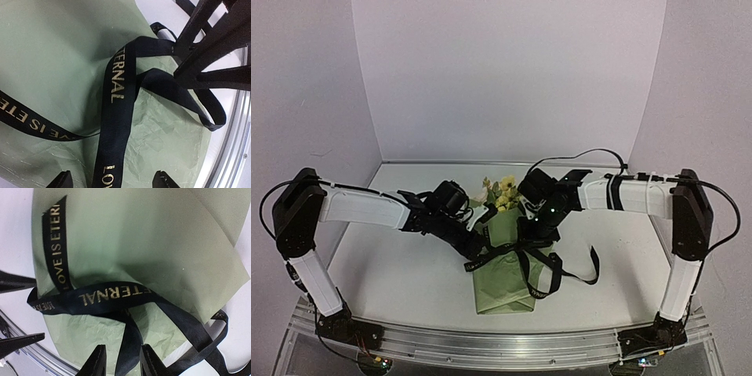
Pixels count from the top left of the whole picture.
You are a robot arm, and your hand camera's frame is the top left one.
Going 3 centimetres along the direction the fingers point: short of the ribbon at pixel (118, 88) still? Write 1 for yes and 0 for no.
1
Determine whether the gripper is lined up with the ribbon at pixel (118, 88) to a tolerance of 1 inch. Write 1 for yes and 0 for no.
0
